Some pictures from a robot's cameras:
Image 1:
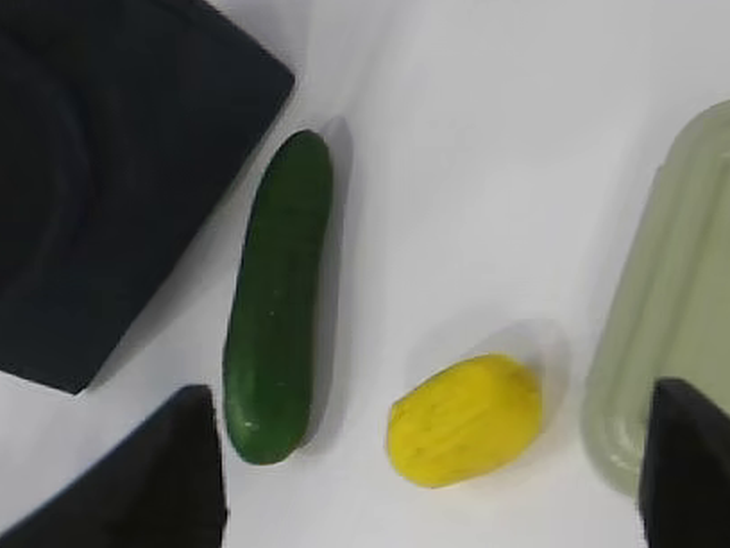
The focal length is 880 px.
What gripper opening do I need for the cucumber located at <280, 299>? 1.6in
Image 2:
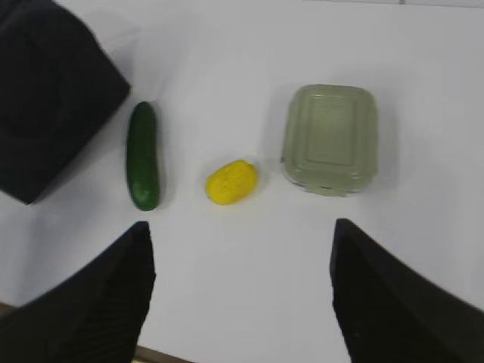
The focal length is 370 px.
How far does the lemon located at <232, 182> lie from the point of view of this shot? 17.4in
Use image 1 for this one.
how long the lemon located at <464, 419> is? 2.6in
